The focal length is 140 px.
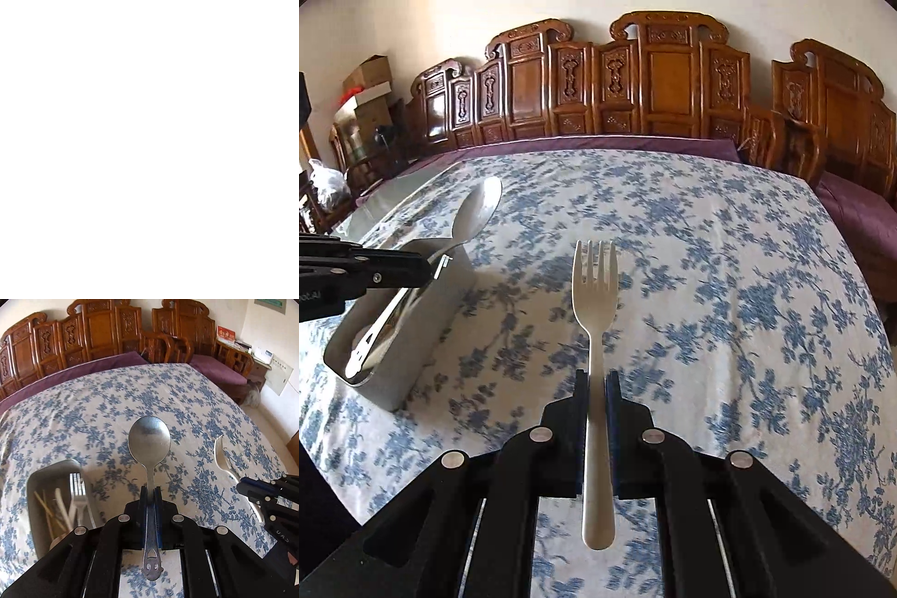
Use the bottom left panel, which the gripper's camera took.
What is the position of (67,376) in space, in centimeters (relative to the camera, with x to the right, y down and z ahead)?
(-56.6, -50.4, 77.0)

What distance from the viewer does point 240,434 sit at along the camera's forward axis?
350mm

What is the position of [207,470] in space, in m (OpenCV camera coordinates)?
(0.123, 0.045, 0.279)

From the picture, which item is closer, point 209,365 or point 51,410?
point 51,410

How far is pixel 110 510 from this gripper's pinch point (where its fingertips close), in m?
0.13

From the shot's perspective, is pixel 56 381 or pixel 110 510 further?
pixel 56 381

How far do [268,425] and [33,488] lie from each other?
1.94 meters

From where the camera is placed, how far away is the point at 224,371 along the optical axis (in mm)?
888

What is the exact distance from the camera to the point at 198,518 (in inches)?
8.63

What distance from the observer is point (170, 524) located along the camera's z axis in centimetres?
7.4

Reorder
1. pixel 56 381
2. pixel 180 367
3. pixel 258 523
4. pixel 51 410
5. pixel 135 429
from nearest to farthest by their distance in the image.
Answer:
pixel 135 429, pixel 258 523, pixel 51 410, pixel 180 367, pixel 56 381

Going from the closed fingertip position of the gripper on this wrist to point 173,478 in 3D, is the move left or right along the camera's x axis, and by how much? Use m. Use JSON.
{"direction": "right", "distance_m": 0.045}

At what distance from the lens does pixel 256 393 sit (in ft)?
4.08

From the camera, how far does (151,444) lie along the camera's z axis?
0.14 metres

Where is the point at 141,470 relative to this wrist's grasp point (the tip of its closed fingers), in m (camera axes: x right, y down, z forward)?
(-0.016, 0.002, 0.145)

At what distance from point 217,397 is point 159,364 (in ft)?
1.08

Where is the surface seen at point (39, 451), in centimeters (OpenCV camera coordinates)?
(-28.3, 0.3, 28.5)

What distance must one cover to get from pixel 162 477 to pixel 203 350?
150.1 centimetres

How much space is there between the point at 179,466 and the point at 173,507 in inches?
7.77

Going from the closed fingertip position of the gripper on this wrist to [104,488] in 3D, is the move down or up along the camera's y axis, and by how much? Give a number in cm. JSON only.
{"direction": "down", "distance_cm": 3.2}

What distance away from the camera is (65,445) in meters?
0.30

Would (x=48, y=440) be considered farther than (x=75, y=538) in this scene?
Yes

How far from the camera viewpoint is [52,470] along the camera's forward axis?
0.709 feet

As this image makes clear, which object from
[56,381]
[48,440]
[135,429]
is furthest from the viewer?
[56,381]

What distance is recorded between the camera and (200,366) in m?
0.85

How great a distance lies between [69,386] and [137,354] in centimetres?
73.7

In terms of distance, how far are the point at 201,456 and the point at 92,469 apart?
0.23 meters
